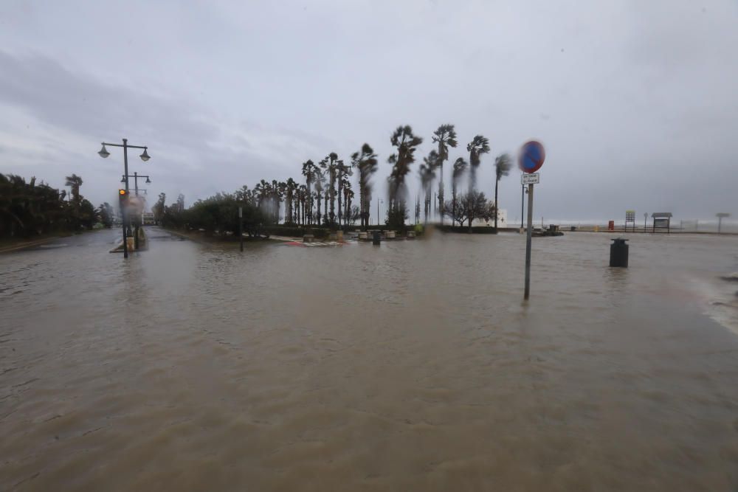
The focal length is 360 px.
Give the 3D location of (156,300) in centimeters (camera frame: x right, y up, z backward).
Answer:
(-496, -127, -827)

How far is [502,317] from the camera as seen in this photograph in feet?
21.9

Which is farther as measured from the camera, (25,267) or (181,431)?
(25,267)

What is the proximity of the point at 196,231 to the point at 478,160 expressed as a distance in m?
44.3

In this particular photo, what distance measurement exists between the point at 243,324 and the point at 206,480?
4011 millimetres

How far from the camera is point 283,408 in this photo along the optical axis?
343cm

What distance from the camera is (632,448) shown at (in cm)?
277

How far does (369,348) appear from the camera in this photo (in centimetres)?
510

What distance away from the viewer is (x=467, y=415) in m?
3.28

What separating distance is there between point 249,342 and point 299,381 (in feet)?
5.49

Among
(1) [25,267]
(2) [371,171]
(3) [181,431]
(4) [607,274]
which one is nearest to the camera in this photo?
(3) [181,431]

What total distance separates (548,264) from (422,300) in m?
9.51

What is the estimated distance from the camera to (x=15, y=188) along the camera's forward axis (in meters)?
32.7

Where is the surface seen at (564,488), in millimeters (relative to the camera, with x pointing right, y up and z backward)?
(1290, -1605, -2348)

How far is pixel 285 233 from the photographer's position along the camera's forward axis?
43750 mm

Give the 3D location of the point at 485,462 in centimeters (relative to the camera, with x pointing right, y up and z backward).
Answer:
(86, -160, -262)

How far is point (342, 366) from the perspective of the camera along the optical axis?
4.47m

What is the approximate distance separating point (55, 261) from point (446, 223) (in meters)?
59.0

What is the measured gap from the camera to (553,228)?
55312 mm

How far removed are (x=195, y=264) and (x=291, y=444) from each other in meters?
14.4

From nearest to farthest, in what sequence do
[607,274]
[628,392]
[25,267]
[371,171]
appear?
[628,392]
[607,274]
[25,267]
[371,171]

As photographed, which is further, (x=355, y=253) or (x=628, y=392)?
(x=355, y=253)

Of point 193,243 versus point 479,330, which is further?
point 193,243
